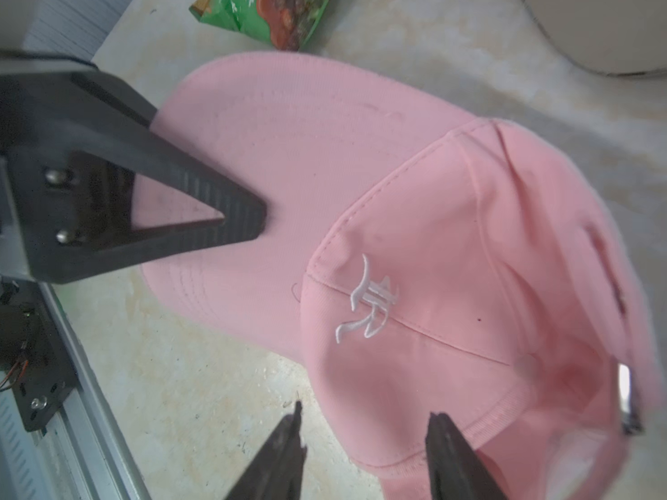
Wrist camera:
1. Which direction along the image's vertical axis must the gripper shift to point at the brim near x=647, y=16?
up
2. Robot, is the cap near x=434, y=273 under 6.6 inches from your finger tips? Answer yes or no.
yes
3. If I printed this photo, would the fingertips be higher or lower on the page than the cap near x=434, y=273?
lower
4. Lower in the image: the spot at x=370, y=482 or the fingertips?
the spot at x=370, y=482
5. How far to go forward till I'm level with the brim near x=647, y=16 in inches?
6.3
